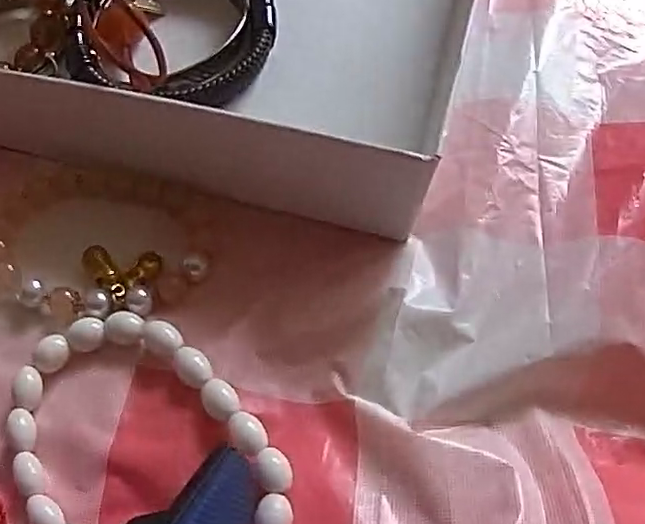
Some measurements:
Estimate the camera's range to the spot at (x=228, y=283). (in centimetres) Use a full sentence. The spot at (x=228, y=283) lies at roughly 15.4 cm from the camera.
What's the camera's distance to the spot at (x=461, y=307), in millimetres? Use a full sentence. The spot at (x=461, y=307) is at a depth of 149 mm.
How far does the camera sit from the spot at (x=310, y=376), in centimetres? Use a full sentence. Along the camera's viewing axis, the spot at (x=310, y=376) is 14.1 cm out.
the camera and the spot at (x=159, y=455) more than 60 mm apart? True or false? True
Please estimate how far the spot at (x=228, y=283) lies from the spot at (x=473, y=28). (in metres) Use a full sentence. In the real scene, the spot at (x=228, y=283) and the spot at (x=473, y=28) are separated by 0.132 m, point to point.
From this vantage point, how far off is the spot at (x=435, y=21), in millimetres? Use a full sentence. The spot at (x=435, y=21) is at a depth of 215 mm.
